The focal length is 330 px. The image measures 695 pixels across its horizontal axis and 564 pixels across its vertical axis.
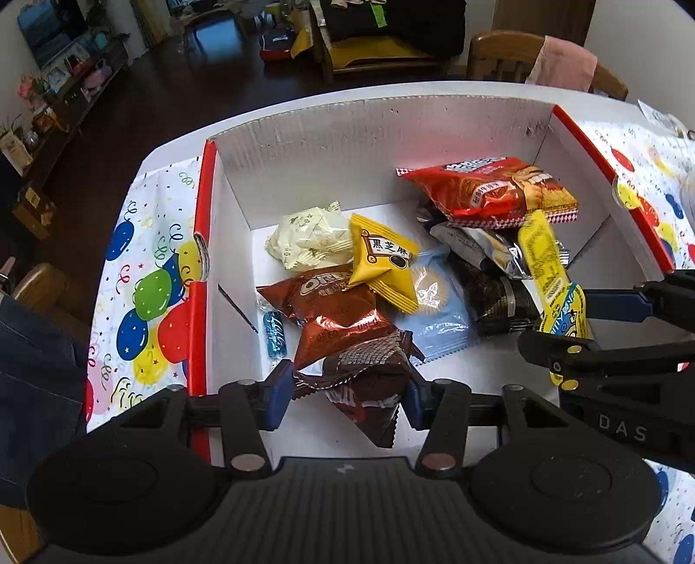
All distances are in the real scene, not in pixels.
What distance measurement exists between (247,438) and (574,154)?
28.0 cm

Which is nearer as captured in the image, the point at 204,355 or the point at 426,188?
the point at 204,355

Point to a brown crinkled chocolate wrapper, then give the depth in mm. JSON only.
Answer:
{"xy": [365, 382], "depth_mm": 133}

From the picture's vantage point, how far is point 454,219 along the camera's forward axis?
0.173 meters

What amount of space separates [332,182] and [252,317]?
124mm

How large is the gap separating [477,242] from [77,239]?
6.170 ft

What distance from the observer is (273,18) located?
2.572 meters

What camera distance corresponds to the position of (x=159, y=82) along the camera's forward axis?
2086mm

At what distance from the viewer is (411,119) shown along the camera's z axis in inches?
8.35

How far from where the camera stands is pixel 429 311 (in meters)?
0.222

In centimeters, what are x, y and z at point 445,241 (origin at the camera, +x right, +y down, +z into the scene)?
(8.1, -3.8, 24.9)

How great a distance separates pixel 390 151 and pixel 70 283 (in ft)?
1.476

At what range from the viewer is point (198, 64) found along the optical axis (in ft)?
6.996

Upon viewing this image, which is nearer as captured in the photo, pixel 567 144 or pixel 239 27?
pixel 567 144

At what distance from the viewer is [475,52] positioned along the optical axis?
519 millimetres

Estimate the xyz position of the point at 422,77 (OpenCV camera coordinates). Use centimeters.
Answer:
(47.9, -128.7, 163.3)

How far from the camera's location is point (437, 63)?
5.165 ft

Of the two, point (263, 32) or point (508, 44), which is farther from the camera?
point (263, 32)
